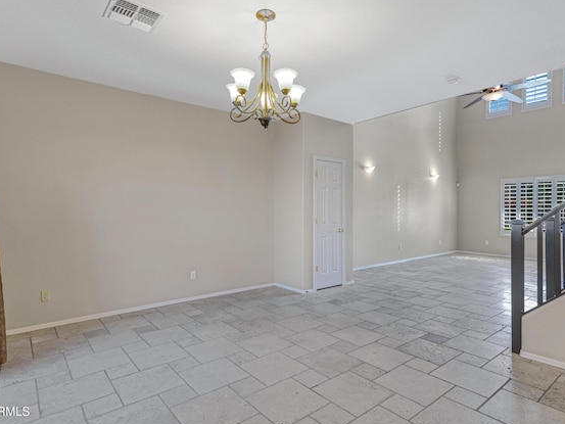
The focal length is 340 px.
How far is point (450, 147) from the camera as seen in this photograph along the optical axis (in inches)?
377

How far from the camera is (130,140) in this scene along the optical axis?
4.26 m

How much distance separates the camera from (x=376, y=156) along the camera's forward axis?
7.50 metres

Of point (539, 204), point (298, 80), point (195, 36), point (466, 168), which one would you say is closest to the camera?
point (195, 36)

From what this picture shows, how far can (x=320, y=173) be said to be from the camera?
17.6ft

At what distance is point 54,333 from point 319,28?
157 inches

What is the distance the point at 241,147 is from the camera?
5264 mm

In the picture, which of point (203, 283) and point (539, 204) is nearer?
point (203, 283)

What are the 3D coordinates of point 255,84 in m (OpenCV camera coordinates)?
(-0.31, -1.52, 3.99)

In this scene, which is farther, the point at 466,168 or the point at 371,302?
the point at 466,168

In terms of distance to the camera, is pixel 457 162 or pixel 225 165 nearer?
pixel 225 165

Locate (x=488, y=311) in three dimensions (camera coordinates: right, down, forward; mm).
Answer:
(2603, 1250, 4214)

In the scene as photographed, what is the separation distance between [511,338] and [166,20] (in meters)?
4.20

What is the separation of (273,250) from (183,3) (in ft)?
12.8

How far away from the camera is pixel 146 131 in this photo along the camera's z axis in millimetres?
4383

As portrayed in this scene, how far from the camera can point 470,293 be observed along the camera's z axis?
5.08 m

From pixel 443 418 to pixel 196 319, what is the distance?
277 centimetres

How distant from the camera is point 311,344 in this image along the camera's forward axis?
3.21 meters

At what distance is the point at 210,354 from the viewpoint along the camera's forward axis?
3036 millimetres

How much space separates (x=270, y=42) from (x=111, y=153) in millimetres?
2406

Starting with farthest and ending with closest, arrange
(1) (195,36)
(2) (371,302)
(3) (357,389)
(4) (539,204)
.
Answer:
(4) (539,204), (2) (371,302), (1) (195,36), (3) (357,389)

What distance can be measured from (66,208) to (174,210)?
1236 millimetres

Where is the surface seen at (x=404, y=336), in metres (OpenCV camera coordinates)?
(1.24, 1.27, 3.41)
